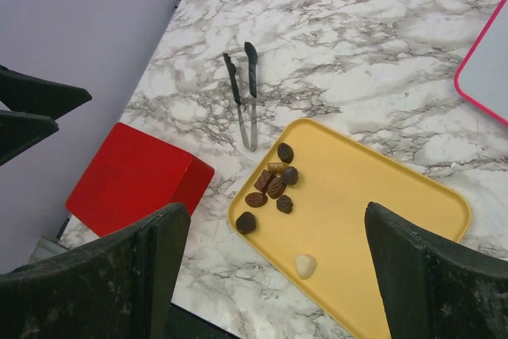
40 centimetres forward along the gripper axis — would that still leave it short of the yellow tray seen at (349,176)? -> No
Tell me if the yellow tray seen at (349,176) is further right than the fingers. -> Yes
